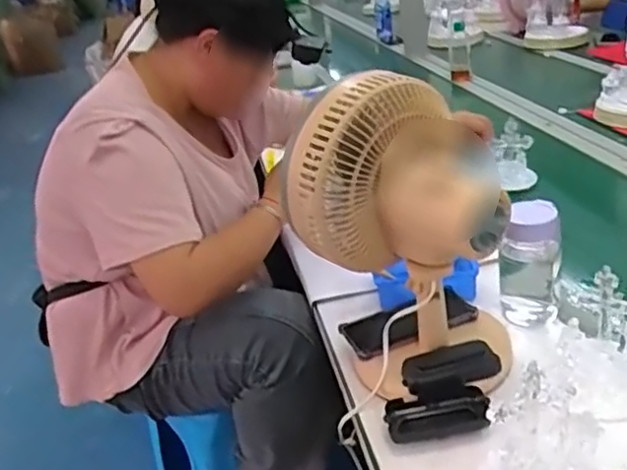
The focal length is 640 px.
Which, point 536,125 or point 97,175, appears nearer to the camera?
point 97,175

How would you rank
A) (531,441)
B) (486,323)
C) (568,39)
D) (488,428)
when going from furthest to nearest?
(568,39), (486,323), (488,428), (531,441)

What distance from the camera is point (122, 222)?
0.974m

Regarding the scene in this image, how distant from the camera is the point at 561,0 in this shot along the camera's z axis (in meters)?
2.220

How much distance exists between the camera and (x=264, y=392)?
976mm

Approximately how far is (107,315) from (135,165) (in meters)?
0.270

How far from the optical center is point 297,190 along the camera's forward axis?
2.266 ft

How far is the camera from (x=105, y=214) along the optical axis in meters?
0.958

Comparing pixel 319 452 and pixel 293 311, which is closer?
pixel 293 311

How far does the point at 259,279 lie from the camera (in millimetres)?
1219

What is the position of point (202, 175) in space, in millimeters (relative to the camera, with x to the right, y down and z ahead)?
(-176, -94, 1034)

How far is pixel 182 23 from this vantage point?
1.006 metres

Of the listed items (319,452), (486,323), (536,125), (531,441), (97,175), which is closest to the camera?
(531,441)

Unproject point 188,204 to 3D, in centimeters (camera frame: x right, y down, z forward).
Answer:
(-19.0, -4.7, 99.5)

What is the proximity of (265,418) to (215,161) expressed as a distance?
43.0 centimetres

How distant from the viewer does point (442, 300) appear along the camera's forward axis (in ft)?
2.453

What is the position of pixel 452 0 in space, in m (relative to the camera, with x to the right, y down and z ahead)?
(0.540, -0.909, 2.463)

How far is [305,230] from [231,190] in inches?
16.28

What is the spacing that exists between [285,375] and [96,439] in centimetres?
113.5

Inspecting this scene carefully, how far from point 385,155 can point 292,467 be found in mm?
671

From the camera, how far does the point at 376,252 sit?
2.458 feet

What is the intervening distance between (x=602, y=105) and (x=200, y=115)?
37.83 inches

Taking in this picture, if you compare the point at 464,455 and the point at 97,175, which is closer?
the point at 464,455
